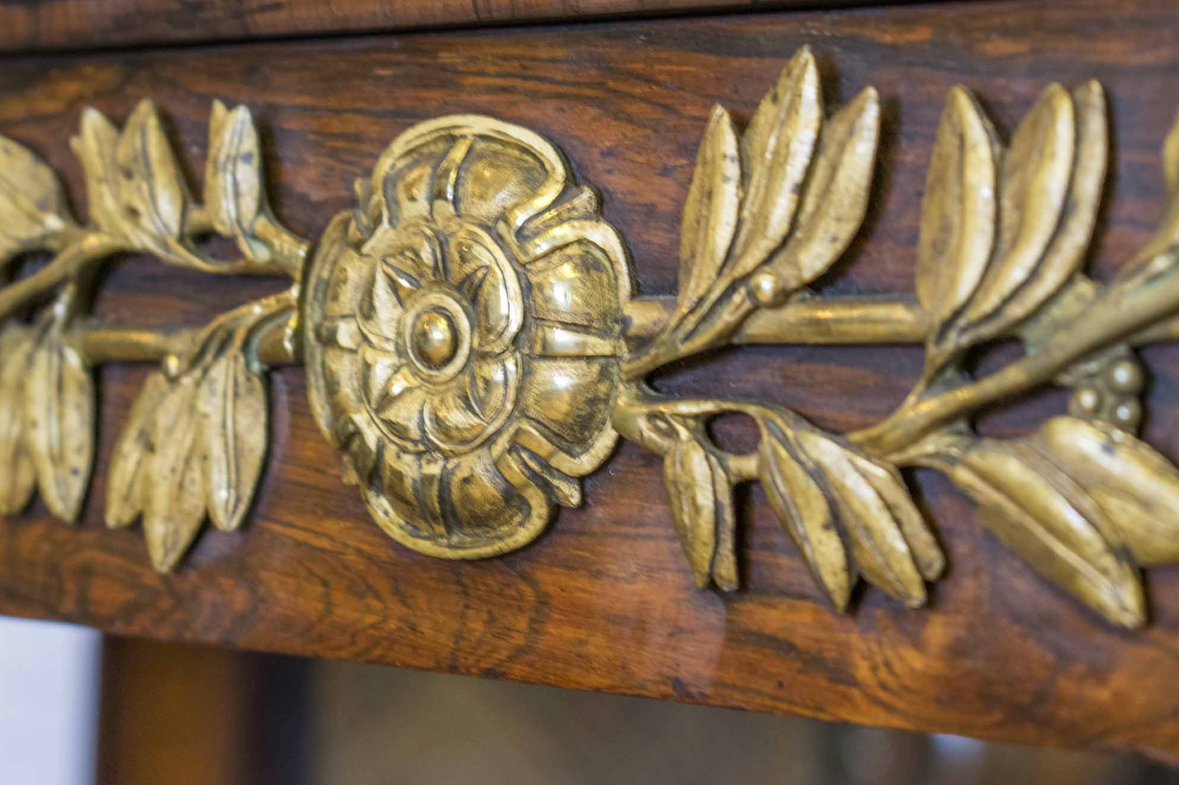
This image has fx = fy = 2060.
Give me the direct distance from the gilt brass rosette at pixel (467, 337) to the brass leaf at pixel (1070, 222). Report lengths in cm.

Roughly 8.9 centimetres.

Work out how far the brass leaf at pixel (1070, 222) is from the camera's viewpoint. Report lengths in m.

Somewhere near 0.267 metres.

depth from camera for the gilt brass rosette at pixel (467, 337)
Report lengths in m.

That's 0.305 metres.

